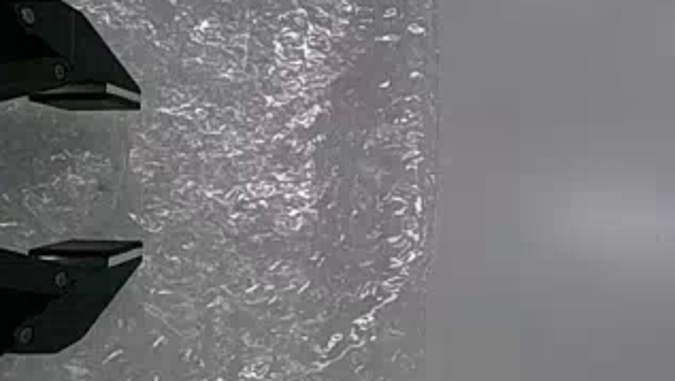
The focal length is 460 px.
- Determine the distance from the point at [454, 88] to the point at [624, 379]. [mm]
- Looks like 191 mm.
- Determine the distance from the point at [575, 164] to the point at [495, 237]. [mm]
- Looks like 82 mm.
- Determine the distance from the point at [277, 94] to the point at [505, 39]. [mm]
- Looks like 159 mm.
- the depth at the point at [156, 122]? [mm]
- About 191 mm from the camera.
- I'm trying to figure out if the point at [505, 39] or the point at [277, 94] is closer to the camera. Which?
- The point at [277, 94] is closer.
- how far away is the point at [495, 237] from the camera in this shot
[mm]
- The depth is 252 mm.
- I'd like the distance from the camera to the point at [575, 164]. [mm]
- Approximately 286 mm.
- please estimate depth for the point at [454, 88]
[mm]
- Depth: 260 mm.
